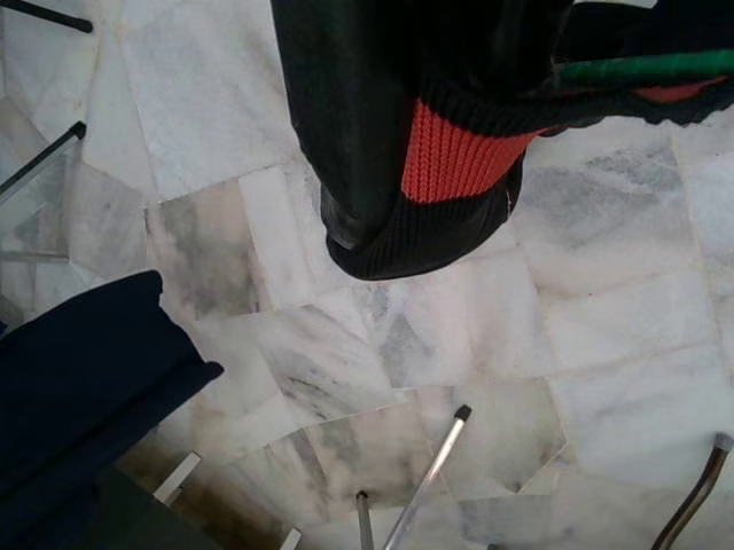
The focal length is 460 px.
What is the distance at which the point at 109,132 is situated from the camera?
0.982m

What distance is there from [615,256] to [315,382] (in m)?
0.684

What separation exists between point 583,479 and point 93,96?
4.226 ft

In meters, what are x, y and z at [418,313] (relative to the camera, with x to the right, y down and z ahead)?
(0.101, 0.059, 0.907)

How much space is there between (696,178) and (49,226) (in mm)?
1408

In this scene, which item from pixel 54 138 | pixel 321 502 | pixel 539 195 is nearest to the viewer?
pixel 539 195

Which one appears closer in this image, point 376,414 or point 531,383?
point 531,383

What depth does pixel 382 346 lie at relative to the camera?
971mm

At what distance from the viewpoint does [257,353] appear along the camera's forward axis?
3.642 ft

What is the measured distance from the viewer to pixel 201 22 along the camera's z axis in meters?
0.816

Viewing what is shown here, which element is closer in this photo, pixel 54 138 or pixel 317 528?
pixel 54 138

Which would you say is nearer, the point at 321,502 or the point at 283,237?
the point at 283,237

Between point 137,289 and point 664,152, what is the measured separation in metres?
0.933

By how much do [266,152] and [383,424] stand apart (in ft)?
2.134

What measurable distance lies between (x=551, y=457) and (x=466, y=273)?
1.414ft

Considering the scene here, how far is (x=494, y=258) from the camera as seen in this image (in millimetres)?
807

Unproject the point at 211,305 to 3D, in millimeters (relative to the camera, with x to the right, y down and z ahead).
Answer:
(-371, 52, 1095)

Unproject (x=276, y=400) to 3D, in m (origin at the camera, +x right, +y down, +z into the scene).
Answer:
(-0.227, 0.296, 1.160)

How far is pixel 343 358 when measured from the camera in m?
1.021

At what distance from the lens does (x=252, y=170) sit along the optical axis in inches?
35.40

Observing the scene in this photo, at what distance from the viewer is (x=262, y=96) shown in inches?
32.78

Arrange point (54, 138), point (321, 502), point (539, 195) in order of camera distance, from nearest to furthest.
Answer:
point (539, 195), point (54, 138), point (321, 502)

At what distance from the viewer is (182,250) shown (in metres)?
1.050
